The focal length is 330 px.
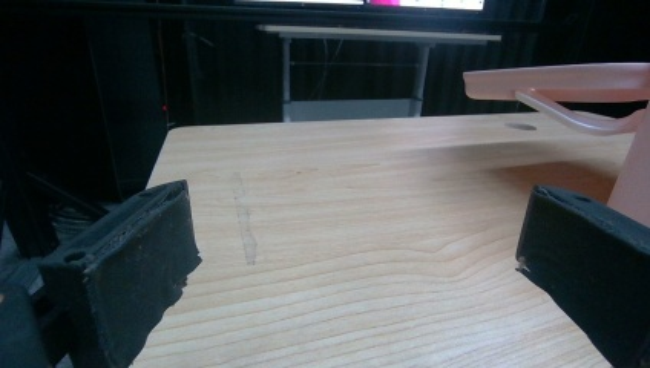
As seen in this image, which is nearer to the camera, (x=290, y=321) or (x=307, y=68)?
(x=290, y=321)

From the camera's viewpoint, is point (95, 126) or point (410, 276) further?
point (95, 126)

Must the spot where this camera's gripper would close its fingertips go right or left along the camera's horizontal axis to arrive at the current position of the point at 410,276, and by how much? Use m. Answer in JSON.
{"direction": "right", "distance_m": 0.044}

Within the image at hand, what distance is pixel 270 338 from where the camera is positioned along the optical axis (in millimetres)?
164

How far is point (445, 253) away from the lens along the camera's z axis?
0.754 feet

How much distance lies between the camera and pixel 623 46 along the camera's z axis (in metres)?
1.177

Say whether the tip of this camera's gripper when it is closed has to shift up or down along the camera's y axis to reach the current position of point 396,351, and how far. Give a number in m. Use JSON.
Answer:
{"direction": "down", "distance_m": 0.074}

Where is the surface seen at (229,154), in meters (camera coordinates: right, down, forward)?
(-0.110, -0.035, 0.380)

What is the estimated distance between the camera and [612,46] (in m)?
1.183

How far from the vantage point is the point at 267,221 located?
26.2cm

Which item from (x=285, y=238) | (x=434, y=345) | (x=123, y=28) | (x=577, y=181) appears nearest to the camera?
(x=434, y=345)

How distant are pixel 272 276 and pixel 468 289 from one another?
11.9 cm

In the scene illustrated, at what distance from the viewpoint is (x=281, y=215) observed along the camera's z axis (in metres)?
0.270

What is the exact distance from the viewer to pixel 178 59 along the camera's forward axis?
108.3 centimetres

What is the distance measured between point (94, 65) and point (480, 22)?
4.114ft

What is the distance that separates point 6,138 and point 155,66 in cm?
43.8

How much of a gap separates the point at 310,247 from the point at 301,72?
44.44 inches

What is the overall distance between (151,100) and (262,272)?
1090mm

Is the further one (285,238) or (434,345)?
(285,238)

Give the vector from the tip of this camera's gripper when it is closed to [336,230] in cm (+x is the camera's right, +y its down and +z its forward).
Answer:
(-0.1, 2.8, 13.9)

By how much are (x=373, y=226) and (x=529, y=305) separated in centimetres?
11.3

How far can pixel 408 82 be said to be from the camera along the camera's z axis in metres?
1.391

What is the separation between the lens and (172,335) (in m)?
0.163

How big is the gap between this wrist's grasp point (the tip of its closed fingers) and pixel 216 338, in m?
0.105

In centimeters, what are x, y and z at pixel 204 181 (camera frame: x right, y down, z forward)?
(-11.5, -0.3, 31.8)

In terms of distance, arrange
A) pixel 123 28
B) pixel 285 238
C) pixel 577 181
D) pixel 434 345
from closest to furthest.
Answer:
pixel 434 345
pixel 285 238
pixel 577 181
pixel 123 28

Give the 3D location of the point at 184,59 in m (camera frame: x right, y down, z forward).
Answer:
(-0.459, -0.410, 1.082)
